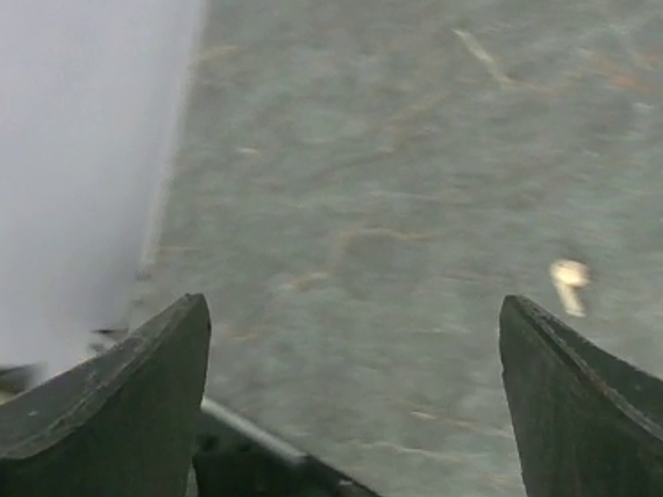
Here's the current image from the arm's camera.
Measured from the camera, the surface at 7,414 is 9.0cm away.
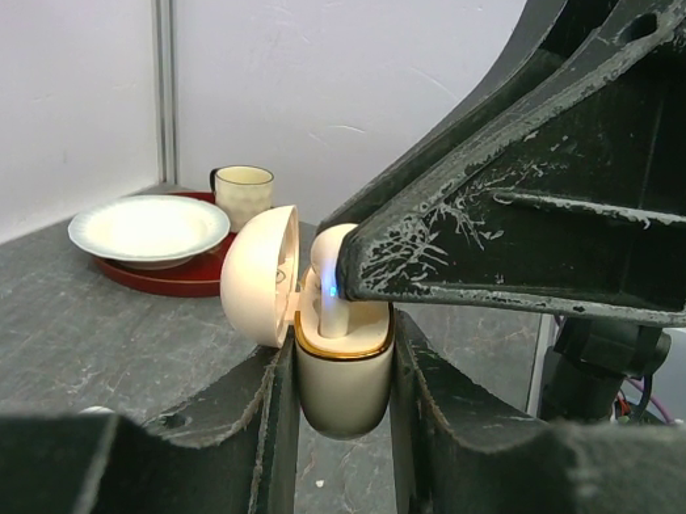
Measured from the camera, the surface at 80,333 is 55.8cm away.
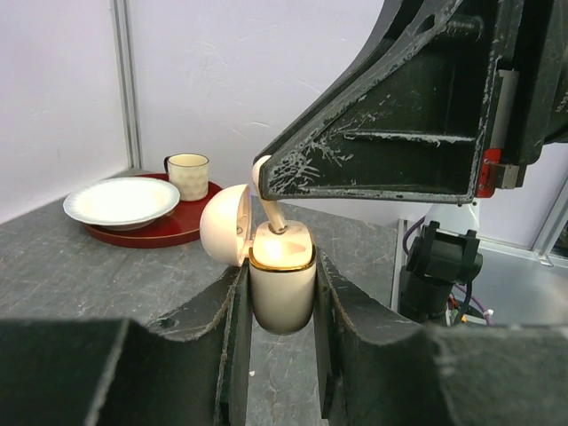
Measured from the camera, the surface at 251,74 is 77.9cm away.
